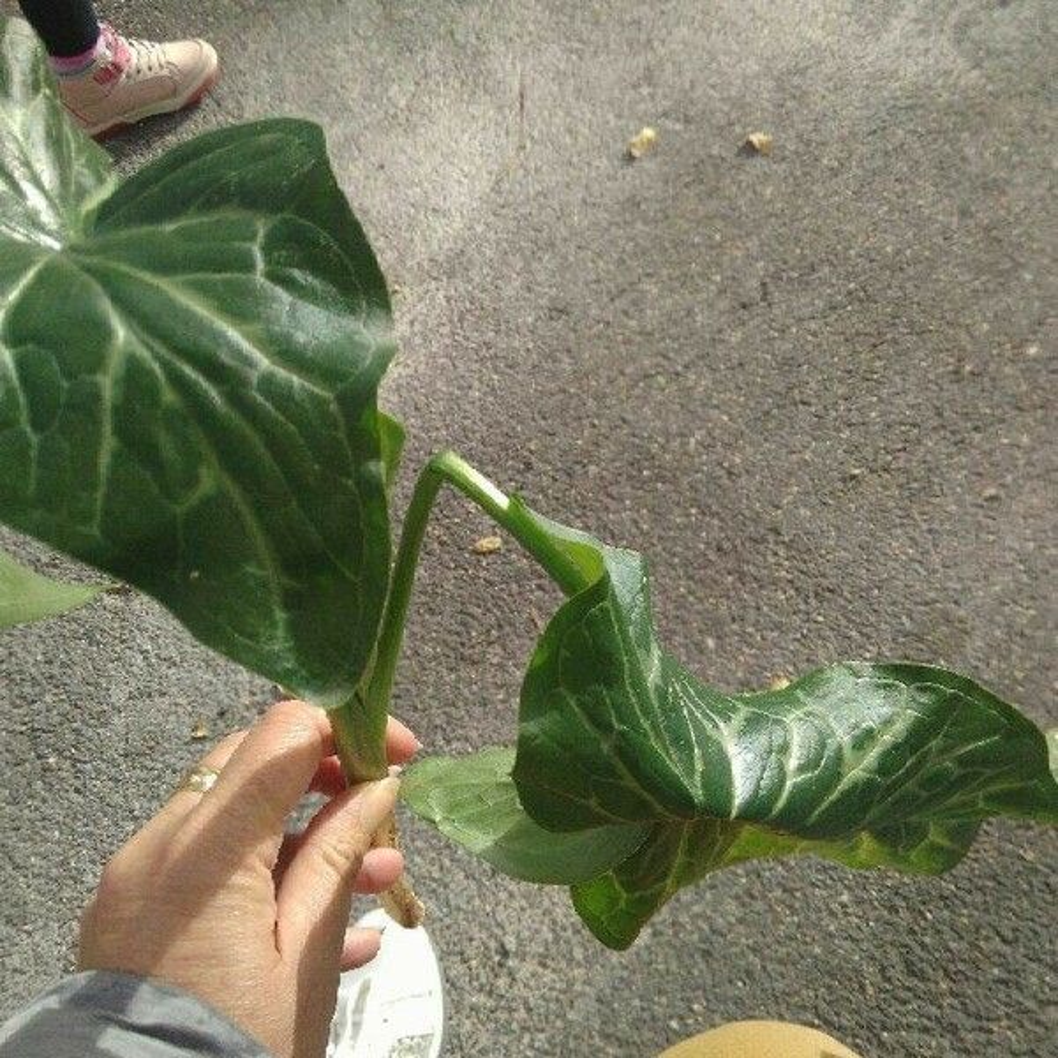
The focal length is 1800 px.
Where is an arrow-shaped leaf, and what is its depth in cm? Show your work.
Pixel: (752, 752)
Edge pixels: (519, 720), (1053, 799)
Span in pixels = √((1053 - 519)² + (799 - 720)²) = 540 px
Physical span ≈ 19.2 cm
Distance = focal length × physical span / span in pixels = 1800 × 19.2 / 540 = 64.0 cm
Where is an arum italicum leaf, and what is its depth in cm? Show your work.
Pixel: (505, 822)
Edge pixels: (406, 774), (610, 866)
Span in pixels = √((610 - 406)² + (866 - 774)²) = 224 px
Physical span ≈ 8.5 cm
Distance = focal length × physical span / span in pixels = 1800 × 8.5 / 224 = 68.3 cm
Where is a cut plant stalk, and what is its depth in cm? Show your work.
Pixel: (379, 685)
Edge pixels: (379, 900), (475, 469)
Span in pixels = √((475 - 379)² + (900 - 469)²) = 442 px
Physical span ≈ 16.8 cm
Distance = focal length × physical span / span in pixels = 1800 × 16.8 / 442 = 68.4 cm
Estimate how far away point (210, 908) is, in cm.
68.9
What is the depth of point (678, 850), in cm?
65.6
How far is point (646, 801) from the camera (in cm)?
59.4
